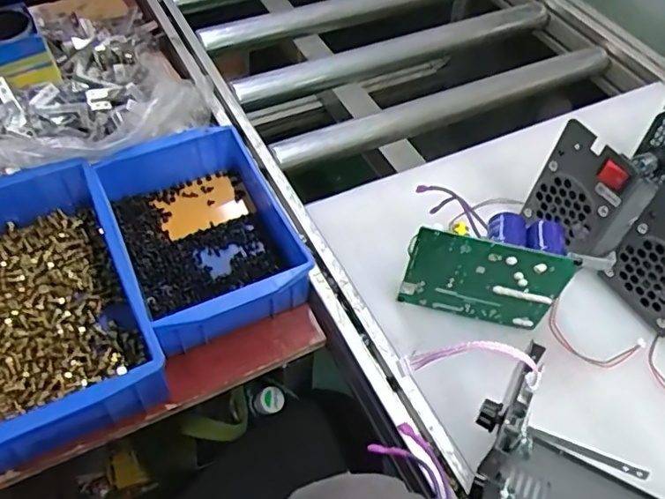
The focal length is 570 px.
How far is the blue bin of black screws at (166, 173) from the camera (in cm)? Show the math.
Edges: (168, 137), (244, 325)
Real size ≈ 23.0 cm
Size in pixels = √((244 - 168)² + (325 - 137)²) = 203 px
Depth = focal length · real size / size in pixels = 570 · 23.0 / 203 = 64.6 cm
